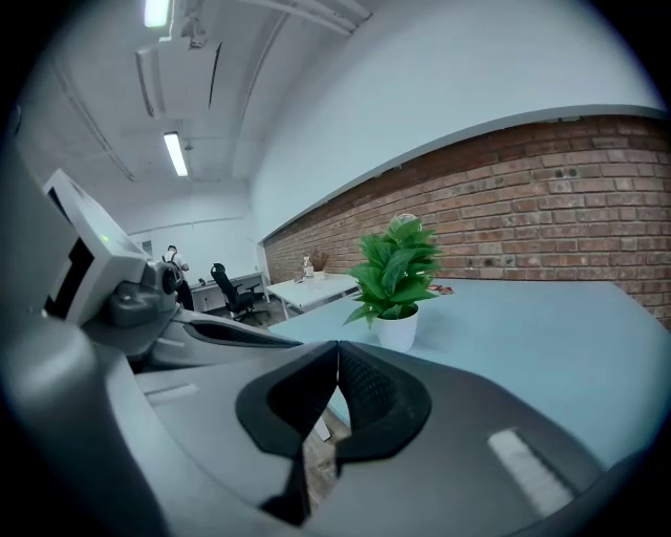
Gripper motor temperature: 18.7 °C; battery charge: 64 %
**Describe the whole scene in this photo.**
A wide-angle view from a robot's gripper shows dark jaws in the foreground and a green plant in a white pot on a pale table. A brick wall with white above it runs along the right side. In the background there are a white table, a black chair and a white robot-like figure, under ceiling lights.

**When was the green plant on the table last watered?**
Can't tell from the photo.

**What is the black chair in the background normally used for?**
It is normally used for sitting on, such as when working at a desk.

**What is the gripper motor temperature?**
18.7 °C

**How far from the camera would you say the surface at column 275, row 174 is in millimeters?**
1844 millimetres.

**Is the surface at column 242, row 321 more in the foreground than the surface at column 333, row 189? Write 1 for yes and 0 for no.**
0

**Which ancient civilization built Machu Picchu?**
The Inca

**farther from camera: the surface at column 462, row 194 than the surface at column 425, row 160? Write 1 for yes and 0 for no.**
0

**i need the depth for the potted plant at column 395, row 282
Measure in millimeters.**
274 millimetres.

